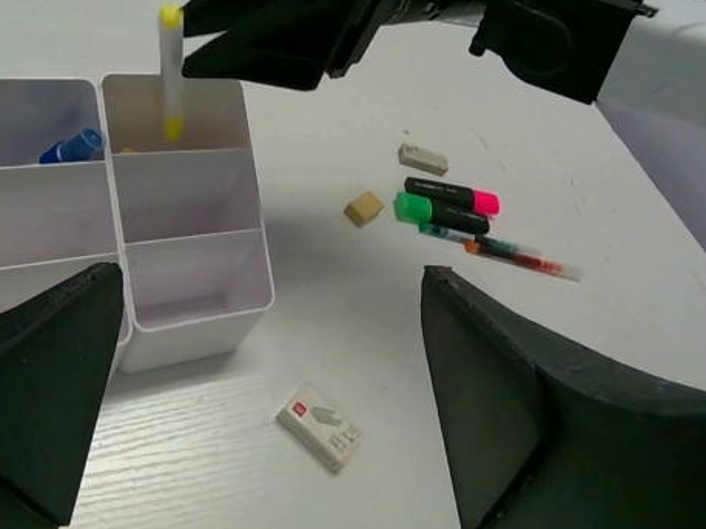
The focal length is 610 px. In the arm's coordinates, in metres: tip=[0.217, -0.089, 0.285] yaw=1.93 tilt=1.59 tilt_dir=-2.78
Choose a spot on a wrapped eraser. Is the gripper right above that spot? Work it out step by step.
Wrapped eraser: pixel (318, 426)
Where the gripper would land: (97, 527)
Gap right in the picture ≈ 0.132 m
Gap up in the picture ≈ 0.072 m
Picture right, in the arm's axes = (cos(yaw), sin(yaw)) = (cos(1.93), sin(1.93)) = (-0.352, 0.936)
Picture up, in the arm's axes = (-sin(yaw), cos(yaw)) = (-0.936, -0.352)
Move = gap right × picture right + gap up × picture up = 0.132 × (-0.352, 0.936) + 0.072 × (-0.936, -0.352) = (-0.114, 0.098) m
Goal = tip + move = (0.217, -0.089) + (-0.114, 0.098) = (0.103, 0.009) m
Length of the move = √((-0.114)² + 0.098²) = 0.150 m
Lined up (within 0.02 m)? 0.150 ≥ 0.02, so no
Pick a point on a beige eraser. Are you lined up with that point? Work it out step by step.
Beige eraser: pixel (363, 208)
Where the gripper would land: (97, 527)
Gap right in the picture ≈ 0.182 m
Gap up in the picture ≈ 0.282 m
Picture right, in the arm's axes = (cos(yaw), sin(yaw)) = (cos(1.93), sin(1.93)) = (-0.352, 0.936)
Picture up, in the arm's axes = (-sin(yaw), cos(yaw)) = (-0.936, -0.352)
Move = gap right × picture right + gap up × picture up = 0.182 × (-0.352, 0.936) + 0.282 × (-0.936, -0.352) = (-0.328, 0.071) m
Goal = tip + move = (0.217, -0.089) + (-0.328, 0.071) = (-0.111, -0.018) m
Length of the move = √((-0.328)² + 0.071²) = 0.336 m
Lined up (within 0.02 m)? 0.336 ≥ 0.02, so no
